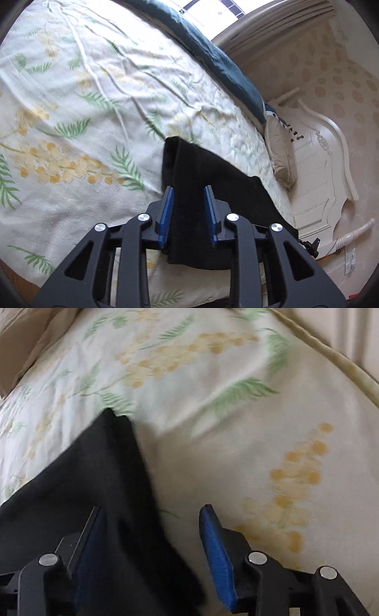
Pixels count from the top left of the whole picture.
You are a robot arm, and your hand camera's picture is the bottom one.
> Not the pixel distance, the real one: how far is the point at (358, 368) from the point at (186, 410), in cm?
approximately 13.1 centimetres
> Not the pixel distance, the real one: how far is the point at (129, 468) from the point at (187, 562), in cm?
approximately 6.8 centimetres
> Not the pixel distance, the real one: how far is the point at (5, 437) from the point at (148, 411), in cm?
approximately 28.2 centimetres
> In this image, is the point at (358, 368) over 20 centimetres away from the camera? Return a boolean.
false
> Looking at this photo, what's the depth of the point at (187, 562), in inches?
approximately 5.2 inches
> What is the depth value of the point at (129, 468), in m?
approximately 0.153 metres
